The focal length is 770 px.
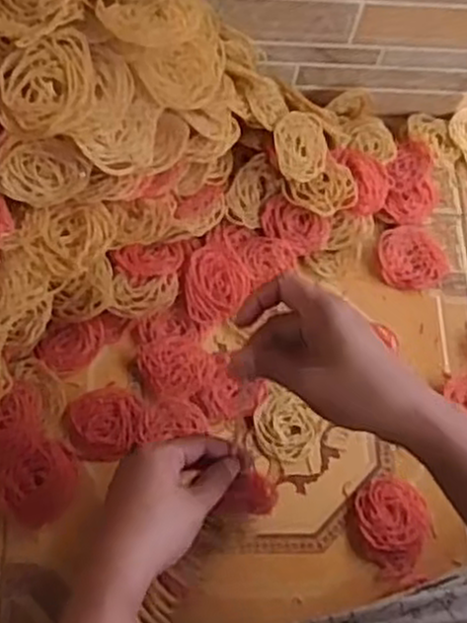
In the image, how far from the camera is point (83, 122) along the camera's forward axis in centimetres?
46.9

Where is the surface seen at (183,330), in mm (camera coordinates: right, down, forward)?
(-43, 16, 650)

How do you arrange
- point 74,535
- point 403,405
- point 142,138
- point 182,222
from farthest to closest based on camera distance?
1. point 182,222
2. point 74,535
3. point 142,138
4. point 403,405

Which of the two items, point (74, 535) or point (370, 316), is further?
point (370, 316)

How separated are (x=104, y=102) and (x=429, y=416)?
273 mm

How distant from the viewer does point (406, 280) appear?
2.283 ft

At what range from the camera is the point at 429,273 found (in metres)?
0.70

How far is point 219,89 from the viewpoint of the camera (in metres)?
0.59

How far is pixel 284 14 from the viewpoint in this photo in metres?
0.65

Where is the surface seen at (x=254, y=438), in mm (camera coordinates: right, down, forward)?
(17, 103, 621)

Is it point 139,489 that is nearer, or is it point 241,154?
point 139,489

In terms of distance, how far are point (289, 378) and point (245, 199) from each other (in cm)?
24.0

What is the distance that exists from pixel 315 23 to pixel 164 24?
0.22m

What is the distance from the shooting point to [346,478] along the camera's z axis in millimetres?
617

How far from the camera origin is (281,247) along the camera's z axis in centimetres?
67.2

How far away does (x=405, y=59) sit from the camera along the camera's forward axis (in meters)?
0.70

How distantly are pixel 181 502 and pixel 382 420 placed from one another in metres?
0.13

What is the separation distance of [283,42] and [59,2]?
25.9cm

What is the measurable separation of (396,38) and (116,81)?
0.30 m

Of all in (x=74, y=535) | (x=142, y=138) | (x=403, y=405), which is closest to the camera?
(x=403, y=405)

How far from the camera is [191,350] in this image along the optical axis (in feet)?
2.09

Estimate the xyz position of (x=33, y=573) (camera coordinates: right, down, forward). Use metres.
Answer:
(-0.149, 0.195, 0.564)
